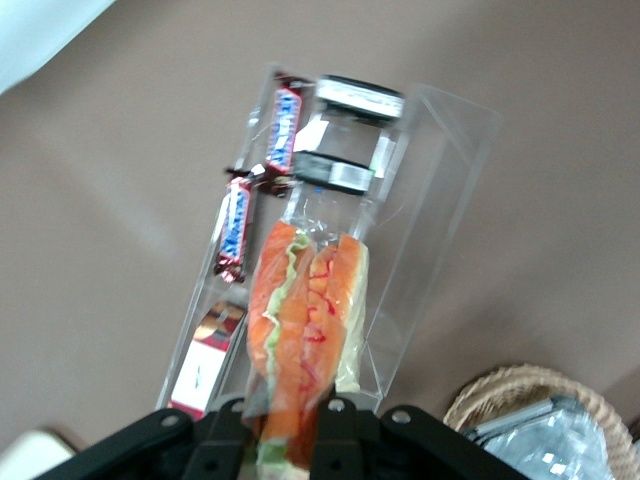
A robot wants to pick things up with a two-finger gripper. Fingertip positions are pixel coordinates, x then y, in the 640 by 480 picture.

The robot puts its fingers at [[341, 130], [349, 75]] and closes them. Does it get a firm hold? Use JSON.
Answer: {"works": true}

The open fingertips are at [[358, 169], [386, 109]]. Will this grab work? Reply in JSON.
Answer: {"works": false, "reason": "finger_hits_object"}

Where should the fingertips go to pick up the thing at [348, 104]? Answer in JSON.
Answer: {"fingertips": [[352, 133], [365, 78]]}

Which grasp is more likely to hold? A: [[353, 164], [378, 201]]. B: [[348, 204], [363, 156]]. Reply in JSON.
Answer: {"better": "B", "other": "finger_hits_object"}

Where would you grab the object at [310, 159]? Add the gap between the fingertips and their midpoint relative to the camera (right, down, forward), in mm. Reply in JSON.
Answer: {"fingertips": [[326, 199], [340, 148]], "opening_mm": 52, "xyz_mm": [9, -66, 385]}

